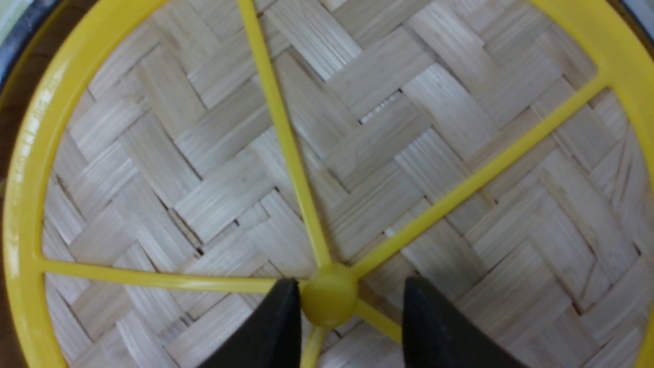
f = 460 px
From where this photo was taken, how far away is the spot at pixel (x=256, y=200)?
137 mm

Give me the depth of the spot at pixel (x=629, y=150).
132 mm

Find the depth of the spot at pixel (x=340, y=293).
118 mm

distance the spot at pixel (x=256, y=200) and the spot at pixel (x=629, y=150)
108 mm

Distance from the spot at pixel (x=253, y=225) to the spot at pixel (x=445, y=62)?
74 mm

